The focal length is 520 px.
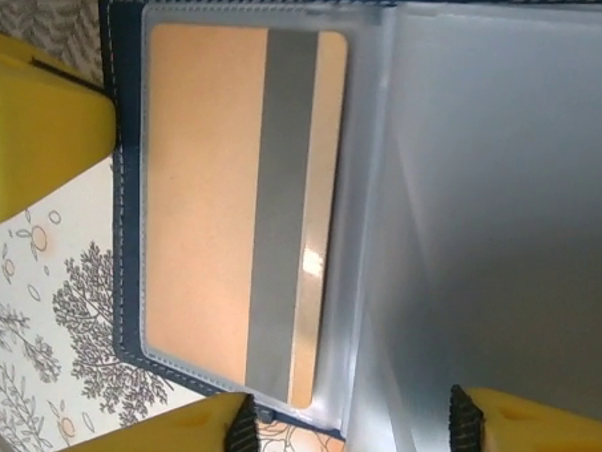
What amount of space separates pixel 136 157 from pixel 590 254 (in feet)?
0.369

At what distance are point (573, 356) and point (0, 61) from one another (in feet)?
0.441

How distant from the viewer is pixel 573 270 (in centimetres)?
8.5

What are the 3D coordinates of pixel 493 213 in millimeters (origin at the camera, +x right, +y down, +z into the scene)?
(35, -2, 91)

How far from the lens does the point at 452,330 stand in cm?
9.9

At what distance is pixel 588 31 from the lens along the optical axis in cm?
8.0

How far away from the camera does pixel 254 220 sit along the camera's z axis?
123 millimetres

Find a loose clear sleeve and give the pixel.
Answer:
(557, 192)

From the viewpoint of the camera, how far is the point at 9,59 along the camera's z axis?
0.123 m

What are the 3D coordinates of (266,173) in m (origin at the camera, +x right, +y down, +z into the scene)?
(-0.008, -0.012, 0.119)

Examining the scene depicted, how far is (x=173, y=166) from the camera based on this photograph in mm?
134

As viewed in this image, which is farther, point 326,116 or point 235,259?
point 235,259

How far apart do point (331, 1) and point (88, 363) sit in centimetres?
14.9

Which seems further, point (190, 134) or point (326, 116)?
point (190, 134)

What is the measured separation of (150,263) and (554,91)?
0.110 meters

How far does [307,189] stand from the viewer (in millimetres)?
114

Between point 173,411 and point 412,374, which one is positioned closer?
point 173,411

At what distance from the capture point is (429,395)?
105 mm
